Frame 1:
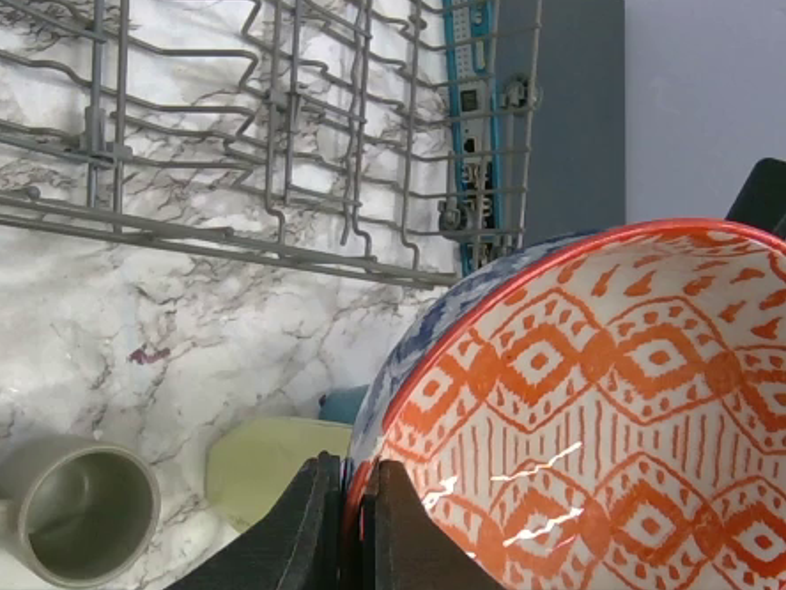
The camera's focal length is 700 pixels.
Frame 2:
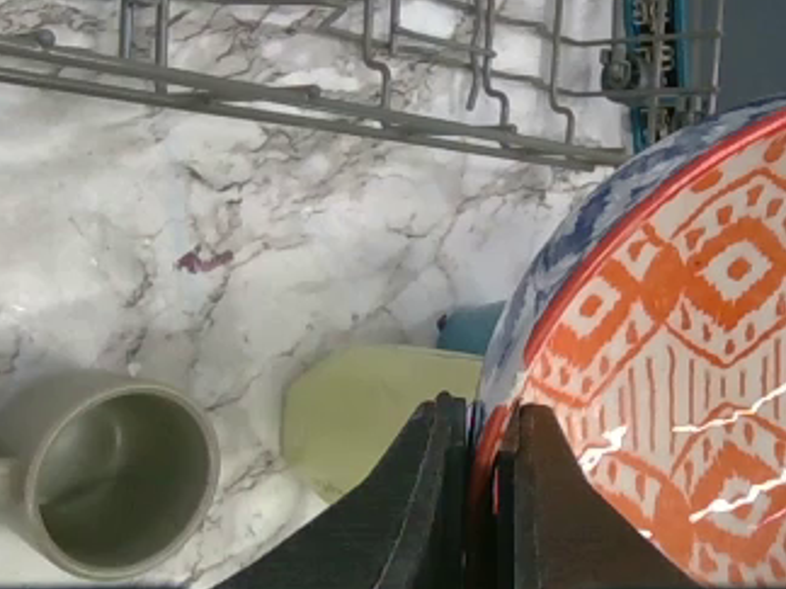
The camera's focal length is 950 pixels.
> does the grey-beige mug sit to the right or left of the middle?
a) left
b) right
a
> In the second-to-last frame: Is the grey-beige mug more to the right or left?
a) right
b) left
b
